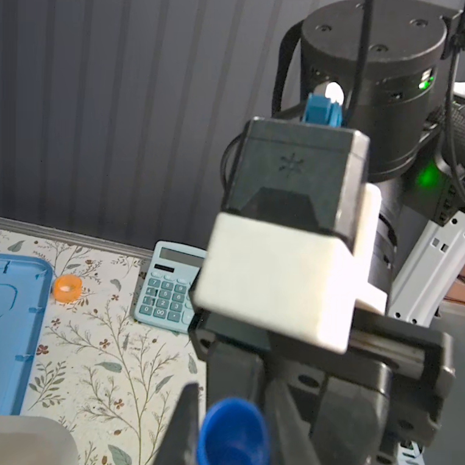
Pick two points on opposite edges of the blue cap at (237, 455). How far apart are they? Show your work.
Real size ≈ 1.2 cm
Edge pixels: (197, 455), (269, 455)
Size in the image = 269 − 197 = 72 px
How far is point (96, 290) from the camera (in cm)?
64.1
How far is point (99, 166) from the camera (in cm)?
75.0
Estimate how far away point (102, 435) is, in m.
0.47
